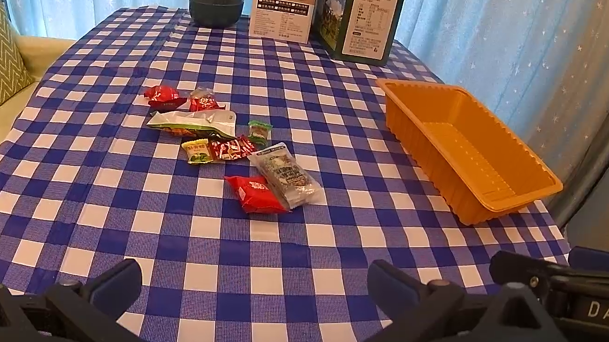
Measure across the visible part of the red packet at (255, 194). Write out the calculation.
Physical span ≈ 3.2 cm
Opposite edges: (241, 204), (267, 186)
Apparent span = √((267 − 241)² + (204 − 186)²) = 32 px
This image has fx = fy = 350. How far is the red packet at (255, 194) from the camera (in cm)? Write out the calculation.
Distance from the camera = focal length × physical span / apparent span = 350 × 3.2 / 32 = 35.0 cm
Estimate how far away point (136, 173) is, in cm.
36.8
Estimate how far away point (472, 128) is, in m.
0.511
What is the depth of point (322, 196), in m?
0.378
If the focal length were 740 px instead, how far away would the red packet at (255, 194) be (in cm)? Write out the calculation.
Distance from the camera = focal length × physical span / apparent span = 740 × 3.2 / 32 = 74.0 cm
